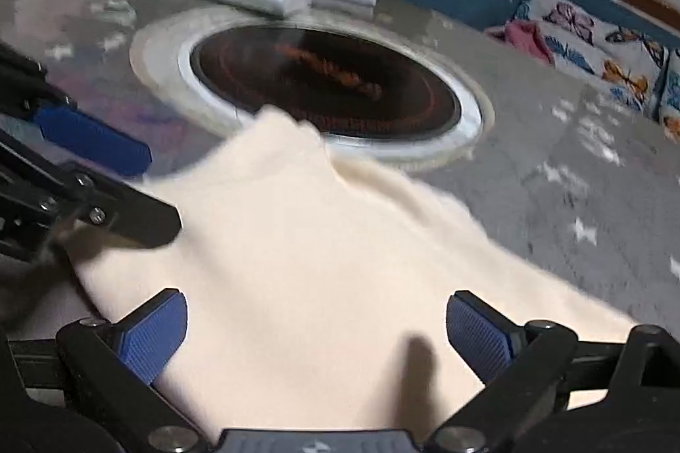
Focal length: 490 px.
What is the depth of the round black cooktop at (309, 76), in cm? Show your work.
Physical size ≈ 23.8 cm
Endpoints: (194, 48), (460, 114)
Apparent size = √((460 - 194)² + (114 - 48)²) = 274 px
Distance from the camera = focal length × physical size / apparent size = 490 × 23.8 / 274 = 42.6 cm
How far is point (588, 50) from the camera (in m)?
1.528
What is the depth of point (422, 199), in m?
0.240
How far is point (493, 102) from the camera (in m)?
0.434
